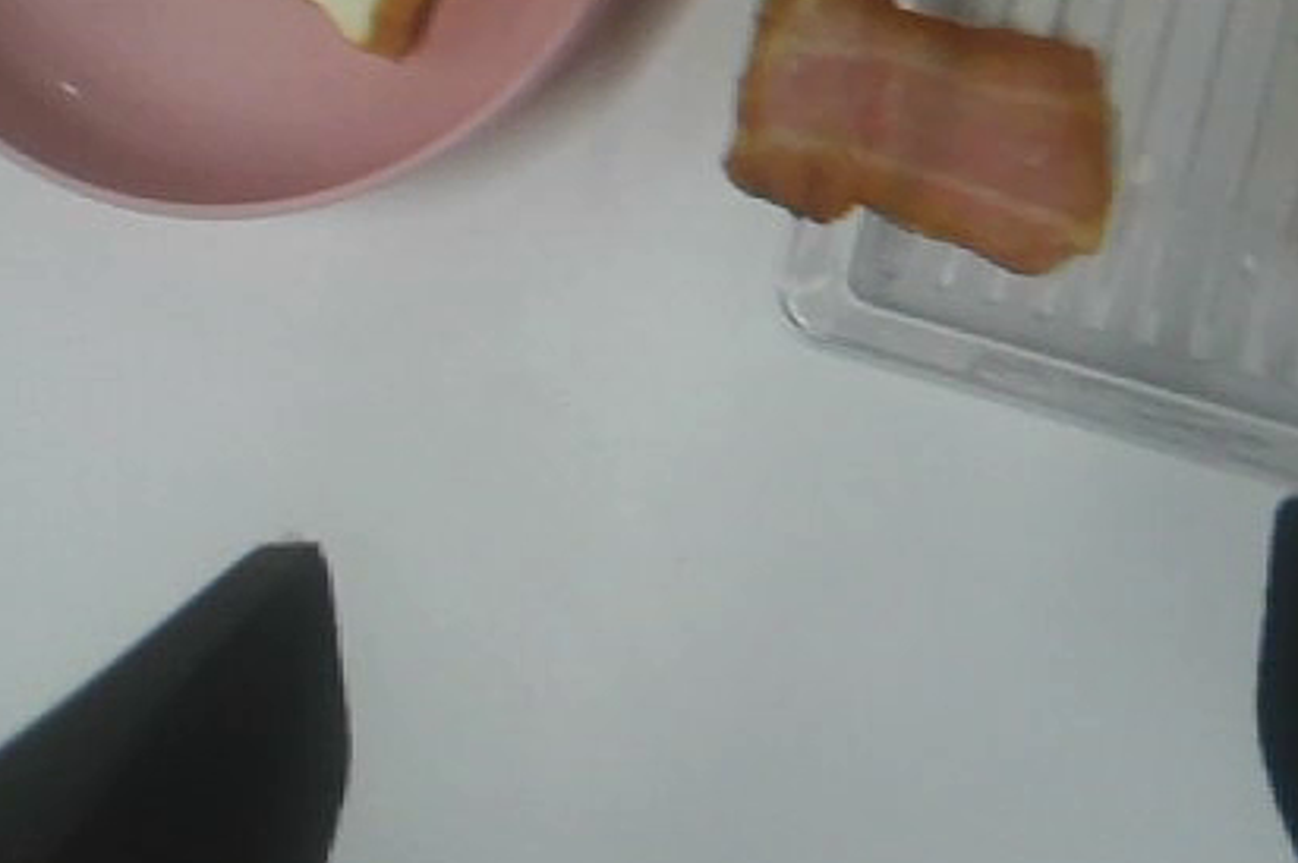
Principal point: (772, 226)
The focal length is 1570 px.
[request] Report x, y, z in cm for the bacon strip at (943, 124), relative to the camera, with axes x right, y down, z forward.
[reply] 3.5, -2.0, 32.1
